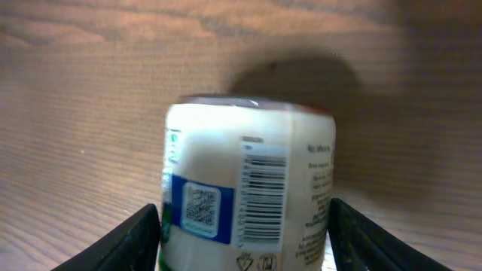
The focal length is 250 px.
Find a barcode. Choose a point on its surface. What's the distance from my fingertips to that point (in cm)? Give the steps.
Where the fingertips would meet: at (238, 224), depth ≈ 9.5 cm
Barcode: at (261, 194), depth ≈ 7.5 cm
Forward = object depth - fingertip depth = 7.5 - 9.5 = -2.0 cm
Right of the fingertips ≈ 0.7 cm
Down from the fingertips ≈ -1.7 cm
Straight-line distance = sqrt(forward^2 + right^2 + down^2) = sqrt((-2.0)^2 + 0.7^2 + (-1.7)^2) = 2.7 cm
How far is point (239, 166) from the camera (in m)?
0.07
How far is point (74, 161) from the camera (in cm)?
18.6
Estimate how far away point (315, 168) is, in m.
0.08
